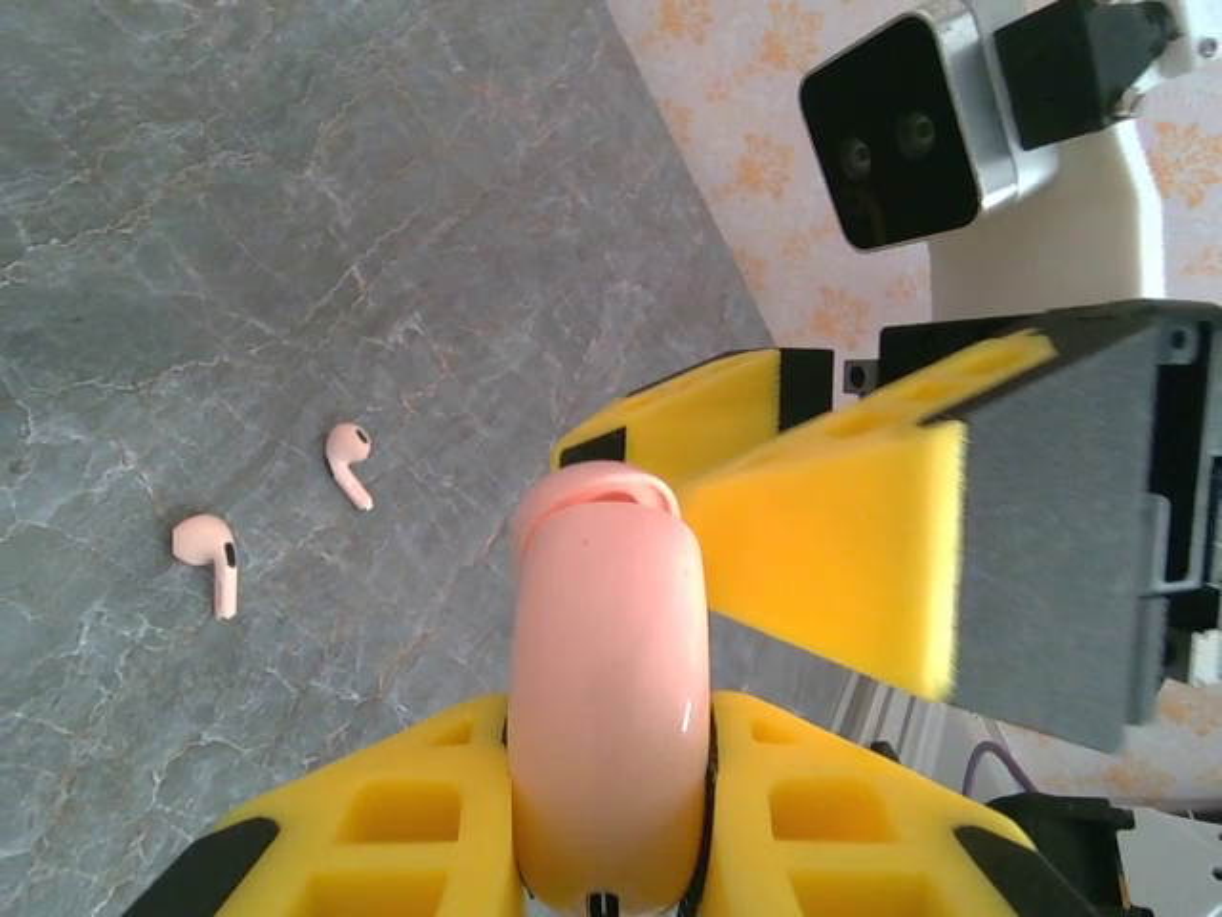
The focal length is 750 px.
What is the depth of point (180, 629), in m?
0.23
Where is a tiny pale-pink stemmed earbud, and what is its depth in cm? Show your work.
Position in the image: (201, 535)
Edges: (187, 520), (236, 593)
Size in pixels = sqrt((236 - 187)**2 + (593 - 520)**2) = 88 px
Actual size ~ 2.7 cm
Depth = focal length * actual size / size in pixels = 750 * 2.7 / 88 = 23.0 cm
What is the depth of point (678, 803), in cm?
6.7
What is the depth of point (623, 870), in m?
0.07
